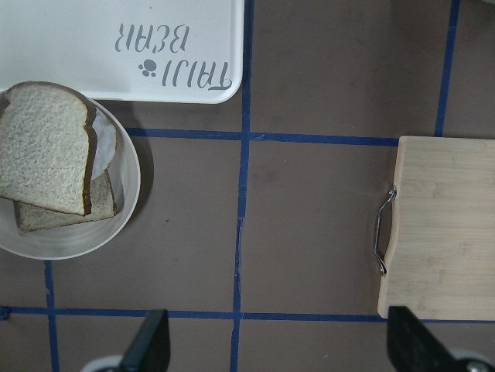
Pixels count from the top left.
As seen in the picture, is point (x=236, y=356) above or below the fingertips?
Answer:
Below
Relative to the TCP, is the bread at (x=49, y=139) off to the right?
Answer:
Nope
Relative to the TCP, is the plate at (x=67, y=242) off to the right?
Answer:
Nope
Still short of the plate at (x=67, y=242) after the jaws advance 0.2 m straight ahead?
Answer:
Yep
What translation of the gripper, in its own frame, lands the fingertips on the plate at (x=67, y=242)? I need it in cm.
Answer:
23.7 cm left; 3.7 cm down; 27.9 cm forward
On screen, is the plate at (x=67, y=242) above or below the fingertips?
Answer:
Above
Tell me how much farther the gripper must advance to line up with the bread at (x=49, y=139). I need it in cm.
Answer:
Approximately 20.0 cm
